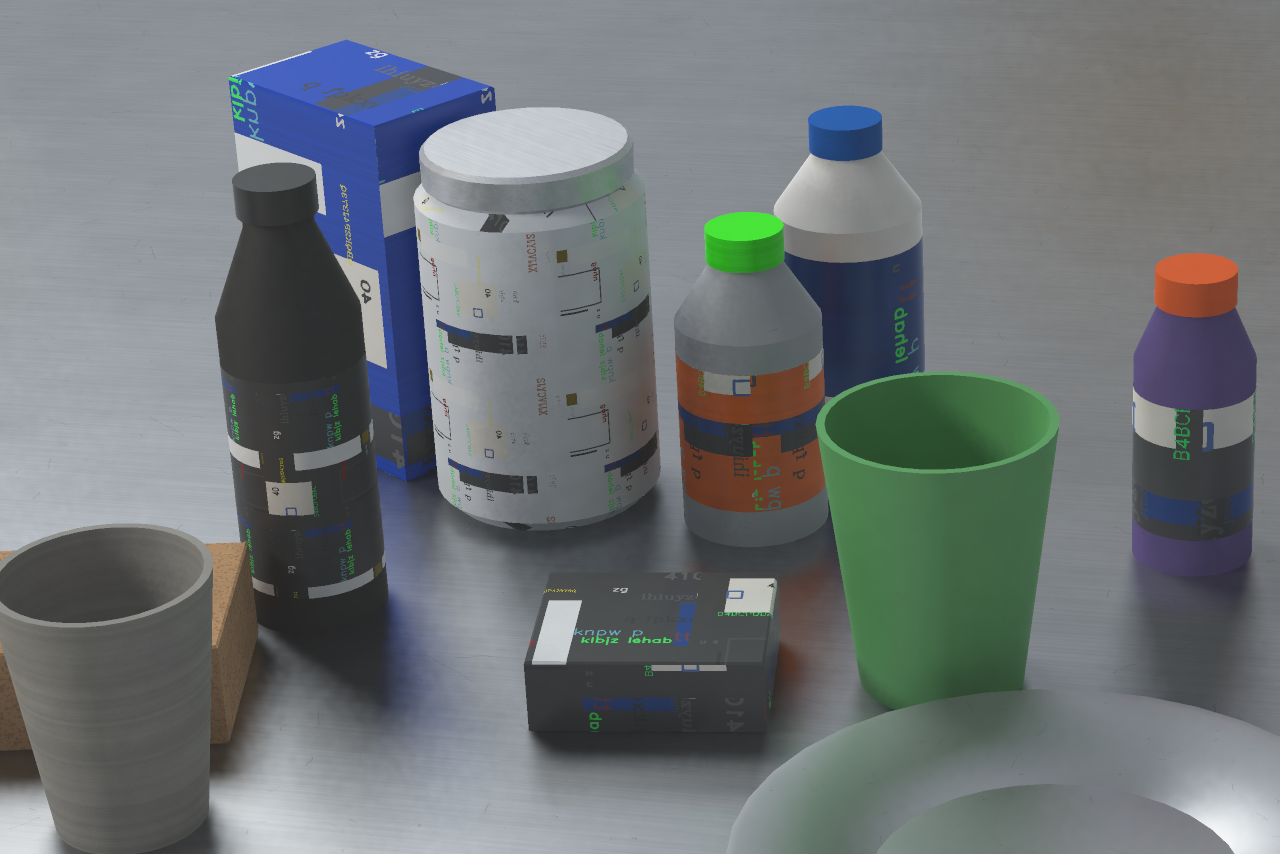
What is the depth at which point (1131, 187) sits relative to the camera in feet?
5.318

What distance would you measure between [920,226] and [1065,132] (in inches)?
13.66

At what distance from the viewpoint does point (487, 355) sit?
128.3 cm

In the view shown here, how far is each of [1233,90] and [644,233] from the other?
548 millimetres

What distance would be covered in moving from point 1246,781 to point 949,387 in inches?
7.16

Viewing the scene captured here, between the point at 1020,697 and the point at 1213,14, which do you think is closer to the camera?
the point at 1020,697

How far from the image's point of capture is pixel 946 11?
188.5 centimetres

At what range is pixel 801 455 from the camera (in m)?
1.284

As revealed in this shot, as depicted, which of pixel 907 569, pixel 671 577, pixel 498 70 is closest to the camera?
pixel 907 569

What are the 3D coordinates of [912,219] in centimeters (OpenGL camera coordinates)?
(11.1, 8.4, -136.1)

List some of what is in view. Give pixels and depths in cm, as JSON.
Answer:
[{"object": "bottle", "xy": [750, 391], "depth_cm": 126.6}, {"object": "jar", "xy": [538, 317], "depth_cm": 127.2}]

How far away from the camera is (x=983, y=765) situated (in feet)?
3.678

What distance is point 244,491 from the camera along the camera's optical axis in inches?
48.59

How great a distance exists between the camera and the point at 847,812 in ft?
3.592

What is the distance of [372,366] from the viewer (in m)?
1.353

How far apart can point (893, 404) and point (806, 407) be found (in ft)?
0.308

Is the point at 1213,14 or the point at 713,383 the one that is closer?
the point at 713,383

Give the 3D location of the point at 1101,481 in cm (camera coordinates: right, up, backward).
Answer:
(18.3, -2.2, -133.0)
